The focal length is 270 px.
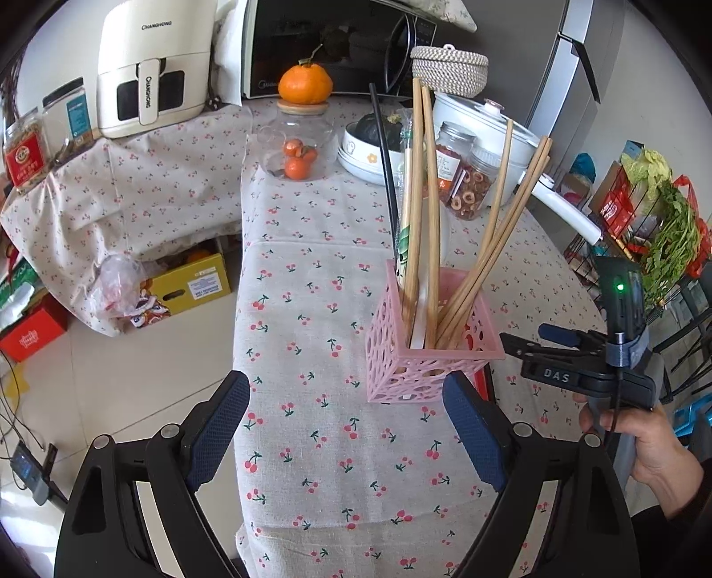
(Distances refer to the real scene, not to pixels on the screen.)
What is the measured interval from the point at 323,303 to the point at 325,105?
0.323 m

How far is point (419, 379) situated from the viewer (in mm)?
188

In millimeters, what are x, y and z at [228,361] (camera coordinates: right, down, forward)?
(-258, 133, 541)

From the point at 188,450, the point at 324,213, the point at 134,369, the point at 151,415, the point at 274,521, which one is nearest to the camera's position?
the point at 188,450

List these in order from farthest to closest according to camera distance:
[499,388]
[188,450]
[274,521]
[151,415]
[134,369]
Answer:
[134,369], [151,415], [499,388], [274,521], [188,450]

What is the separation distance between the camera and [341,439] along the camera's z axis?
7.97 inches

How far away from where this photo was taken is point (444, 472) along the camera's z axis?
19.2cm

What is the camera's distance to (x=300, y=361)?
0.240 meters

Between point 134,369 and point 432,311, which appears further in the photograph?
point 134,369

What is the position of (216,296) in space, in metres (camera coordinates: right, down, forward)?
(-0.318, -0.008, 0.608)

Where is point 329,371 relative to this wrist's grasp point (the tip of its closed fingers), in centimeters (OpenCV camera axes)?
(-1.7, 2.9, 10.8)

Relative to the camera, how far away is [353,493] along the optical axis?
0.573 feet

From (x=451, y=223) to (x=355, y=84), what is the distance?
384mm

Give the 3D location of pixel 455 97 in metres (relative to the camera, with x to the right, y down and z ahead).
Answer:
(0.215, -0.407, 0.405)

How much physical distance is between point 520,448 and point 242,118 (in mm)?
595

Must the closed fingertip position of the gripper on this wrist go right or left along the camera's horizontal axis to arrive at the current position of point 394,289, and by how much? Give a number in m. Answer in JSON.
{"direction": "right", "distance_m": 0.030}

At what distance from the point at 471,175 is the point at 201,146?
49.4 centimetres

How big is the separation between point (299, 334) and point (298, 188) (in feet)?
0.841

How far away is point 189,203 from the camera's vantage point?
18.23 inches

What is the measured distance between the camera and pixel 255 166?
43.5cm

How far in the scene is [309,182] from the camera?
415 mm

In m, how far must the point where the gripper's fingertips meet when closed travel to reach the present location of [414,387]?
0.093

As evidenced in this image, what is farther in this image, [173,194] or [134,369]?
[134,369]

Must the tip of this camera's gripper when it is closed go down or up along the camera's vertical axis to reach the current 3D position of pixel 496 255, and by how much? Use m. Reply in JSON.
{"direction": "up", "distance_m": 0.065}

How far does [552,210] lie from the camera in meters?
0.411

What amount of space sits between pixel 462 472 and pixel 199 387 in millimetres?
511

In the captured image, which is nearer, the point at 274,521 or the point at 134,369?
the point at 274,521
